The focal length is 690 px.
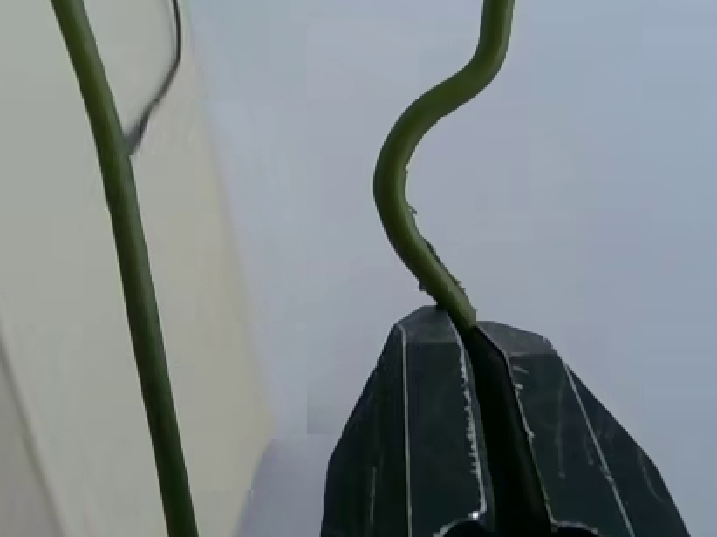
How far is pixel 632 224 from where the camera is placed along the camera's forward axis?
23.93 inches

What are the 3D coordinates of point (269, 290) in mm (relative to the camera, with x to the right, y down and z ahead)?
(-87, 21, 697)

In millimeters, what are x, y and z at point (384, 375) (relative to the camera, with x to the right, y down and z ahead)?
(3, 12, 75)

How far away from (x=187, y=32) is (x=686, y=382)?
55.7 cm

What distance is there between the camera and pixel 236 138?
660 millimetres

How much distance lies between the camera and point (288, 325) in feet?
2.314

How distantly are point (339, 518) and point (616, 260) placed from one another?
0.604m

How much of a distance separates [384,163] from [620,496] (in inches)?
1.89

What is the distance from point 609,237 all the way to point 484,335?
575 millimetres

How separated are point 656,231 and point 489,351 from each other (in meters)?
0.589

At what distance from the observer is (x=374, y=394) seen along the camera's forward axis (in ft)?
0.242

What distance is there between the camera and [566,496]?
2.37 inches

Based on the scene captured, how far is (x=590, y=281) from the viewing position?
62.3 cm

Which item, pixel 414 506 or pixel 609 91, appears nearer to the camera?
pixel 414 506

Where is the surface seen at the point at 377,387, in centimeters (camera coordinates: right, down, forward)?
(0.2, 1.3, 7.4)

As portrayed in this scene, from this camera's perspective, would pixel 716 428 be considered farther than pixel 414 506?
Yes

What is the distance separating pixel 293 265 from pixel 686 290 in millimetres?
373

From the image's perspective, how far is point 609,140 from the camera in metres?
0.593

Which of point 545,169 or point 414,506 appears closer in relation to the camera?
point 414,506

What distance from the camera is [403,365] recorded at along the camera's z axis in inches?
2.93

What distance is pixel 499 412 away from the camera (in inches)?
2.82
